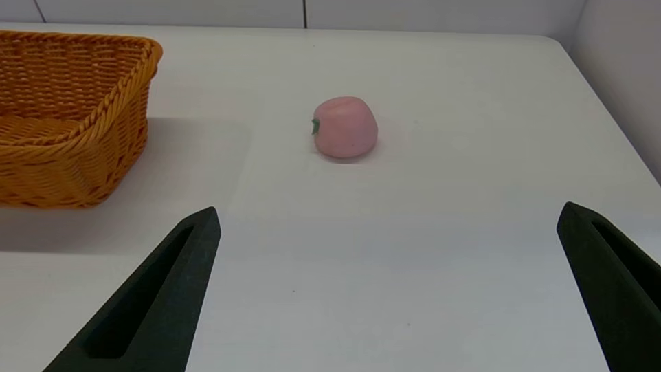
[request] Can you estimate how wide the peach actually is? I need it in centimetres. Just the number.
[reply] 6.1
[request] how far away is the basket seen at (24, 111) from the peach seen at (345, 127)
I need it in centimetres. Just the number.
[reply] 33.7
